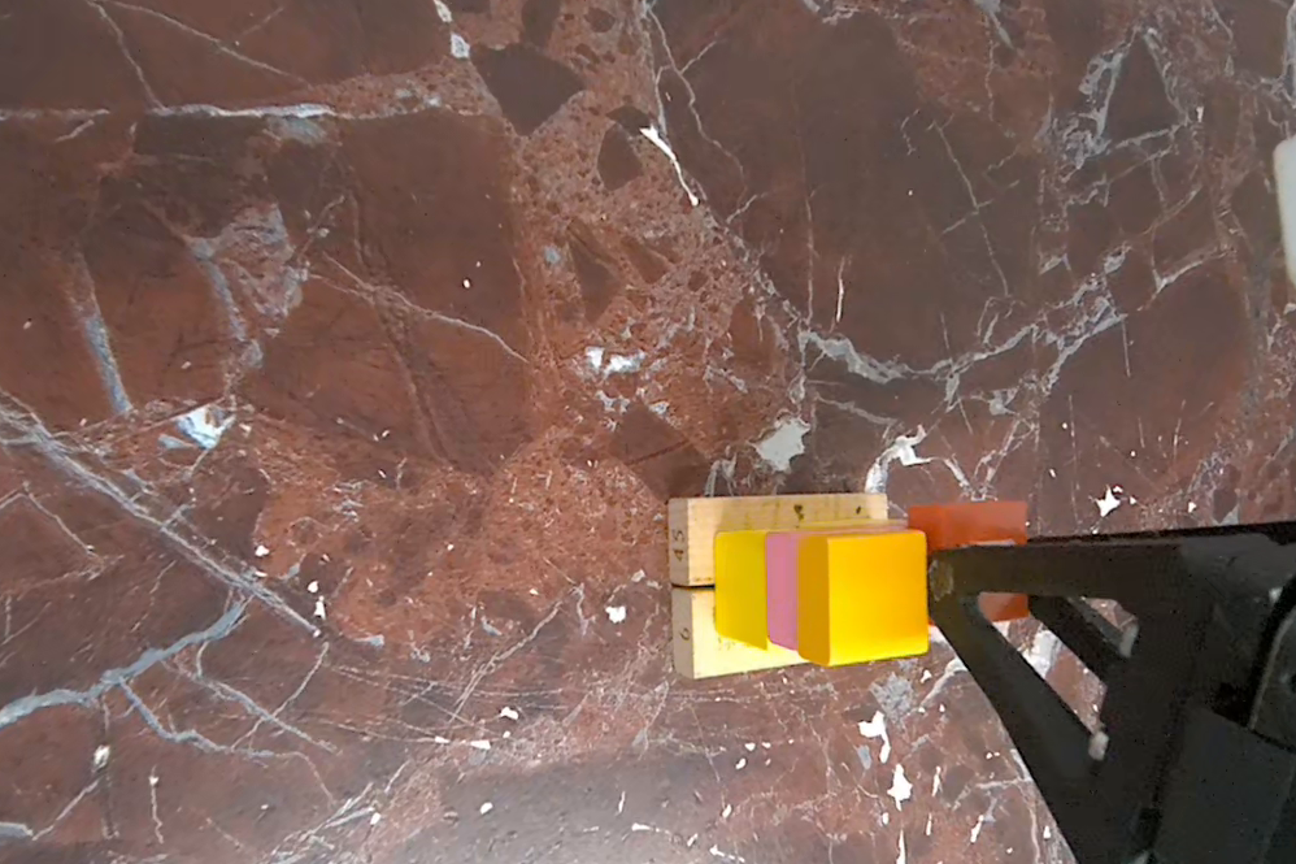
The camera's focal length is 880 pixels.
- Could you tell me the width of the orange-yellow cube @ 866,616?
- 3.2 cm
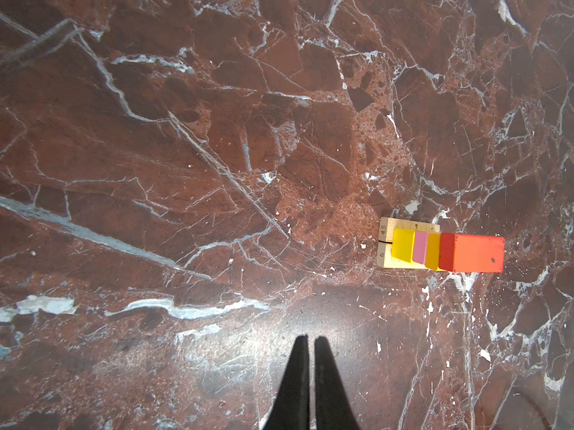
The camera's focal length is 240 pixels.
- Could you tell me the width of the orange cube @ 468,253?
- 2.9 cm
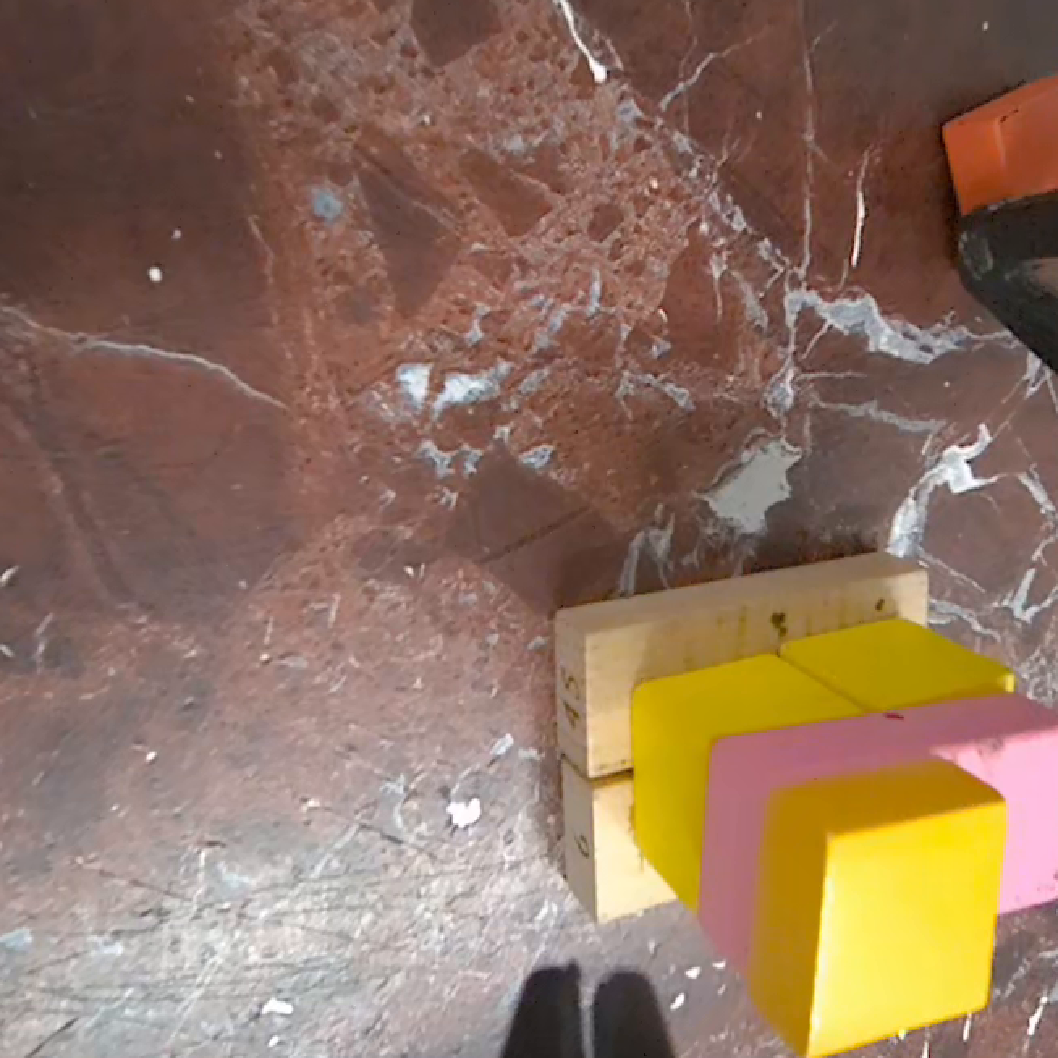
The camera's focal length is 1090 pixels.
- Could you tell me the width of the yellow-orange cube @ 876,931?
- 3.3 cm
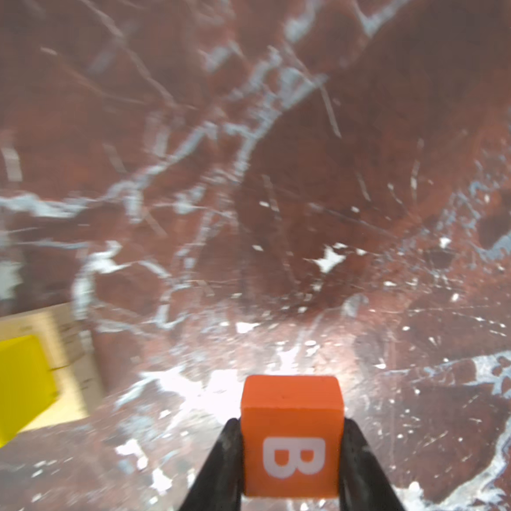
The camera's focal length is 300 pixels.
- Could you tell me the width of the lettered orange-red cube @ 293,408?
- 2.8 cm
